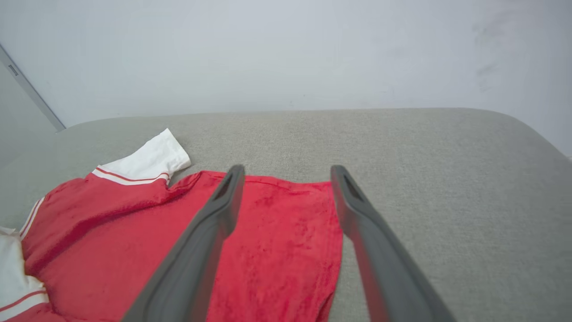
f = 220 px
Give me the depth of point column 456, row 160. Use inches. I'd estimate 11.5 in.
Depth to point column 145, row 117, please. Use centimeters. The camera is 54.5 cm from point column 145, row 117.
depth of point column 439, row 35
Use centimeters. 47.0 cm, roughly.
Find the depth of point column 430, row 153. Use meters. 0.309 m, roughly.
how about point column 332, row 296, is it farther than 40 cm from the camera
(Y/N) N
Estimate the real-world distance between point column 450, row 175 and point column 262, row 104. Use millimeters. Best guess: 508 mm.
